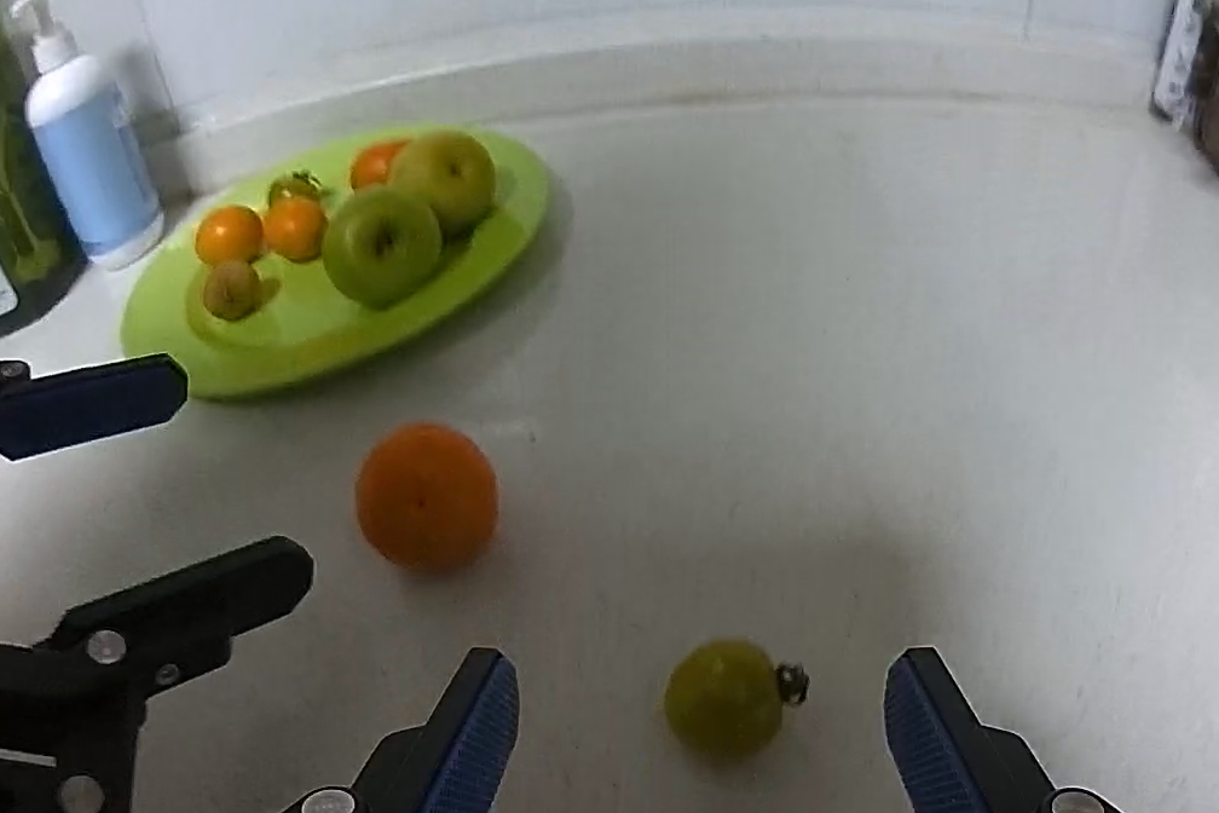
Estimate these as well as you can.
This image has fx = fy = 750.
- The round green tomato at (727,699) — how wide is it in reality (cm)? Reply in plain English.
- That'd be about 2.8 centimeters.
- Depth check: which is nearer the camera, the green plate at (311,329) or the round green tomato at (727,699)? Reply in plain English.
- The round green tomato is closest.
